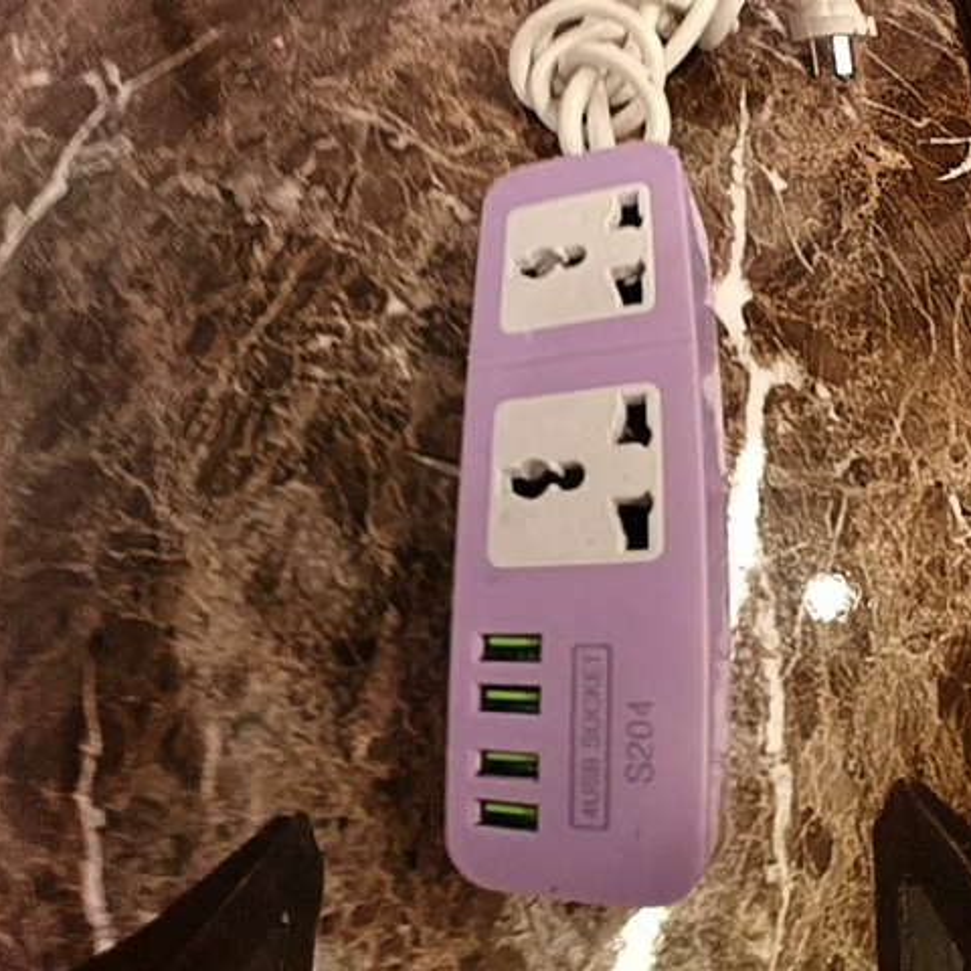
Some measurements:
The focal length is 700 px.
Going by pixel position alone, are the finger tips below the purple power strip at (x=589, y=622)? Yes.
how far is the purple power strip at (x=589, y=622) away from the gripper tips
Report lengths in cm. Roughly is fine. Measured from the fingertips, the purple power strip at (x=589, y=622) is 4 centimetres away.
